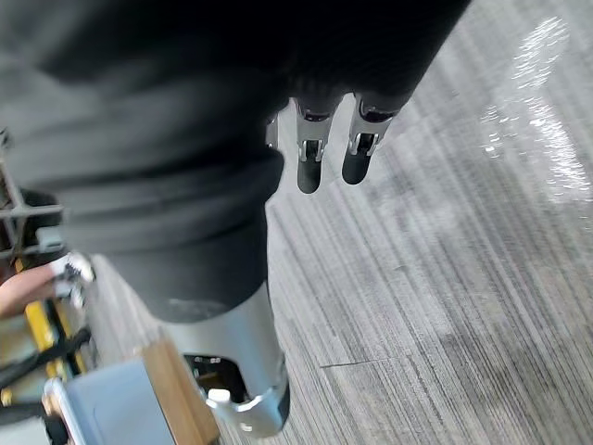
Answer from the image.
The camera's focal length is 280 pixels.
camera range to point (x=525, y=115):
19.1 inches.
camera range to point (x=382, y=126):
5.4 inches.
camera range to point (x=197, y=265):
2.8 inches.
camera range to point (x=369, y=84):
2.8 inches.
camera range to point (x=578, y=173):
17.9 inches.
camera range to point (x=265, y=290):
3.6 inches.
